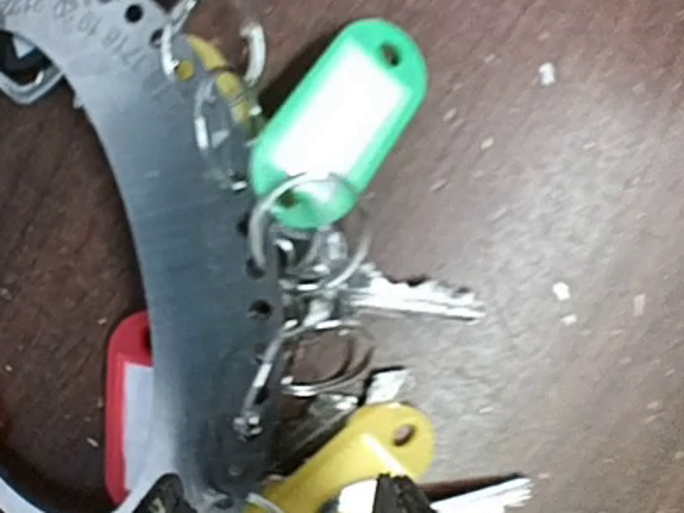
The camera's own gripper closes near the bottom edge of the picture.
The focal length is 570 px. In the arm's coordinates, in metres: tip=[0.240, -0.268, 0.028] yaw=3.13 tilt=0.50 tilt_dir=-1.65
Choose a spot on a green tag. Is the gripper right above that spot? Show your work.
Green tag: at (339, 124)
Spot straight below the gripper: (281, 464)
Offset right in the picture ≈ 0.011 m
Offset up in the picture ≈ 0.069 m
Picture right, in the arm's axes = (cos(yaw), sin(yaw)) = (cos(3.13), sin(3.13)) = (-1.000, 0.012)
Picture up, in the arm's axes = (-sin(yaw), cos(yaw)) = (-0.012, -1.000)
Move = offset right × picture right + offset up × picture up = 0.011 × (-1.000, 0.012) + 0.069 × (-0.012, -1.000) = (-0.012, -0.069) m
Goal = tip + move = (0.240, -0.268) + (-0.012, -0.069) = (0.228, -0.337) m
Length of the move = √((-0.012)² + (-0.069)²) = 0.070 m
Lined up (within 0.02 m)? 0.070 ≥ 0.02, so no
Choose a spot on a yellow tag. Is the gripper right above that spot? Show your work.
Yellow tag: at (388, 437)
Spot straight below the gripper: (281, 464)
Offset right in the picture ≈ 0.023 m
Offset up in the picture ≈ 0.005 m
Picture right, in the arm's axes = (cos(yaw), sin(yaw)) = (cos(3.13), sin(3.13)) = (-1.000, 0.012)
Picture up, in the arm's axes = (-sin(yaw), cos(yaw)) = (-0.012, -1.000)
Move = offset right × picture right + offset up × picture up = 0.023 × (-1.000, 0.012) + 0.005 × (-0.012, -1.000) = (-0.023, -0.005) m
Goal = tip + move = (0.240, -0.268) + (-0.023, -0.005) = (0.217, -0.273) m
Length of the move = √((-0.023)² + (-0.005)²) = 0.024 m
Lined up (within 0.02 m)? 0.024 ≥ 0.02, so no
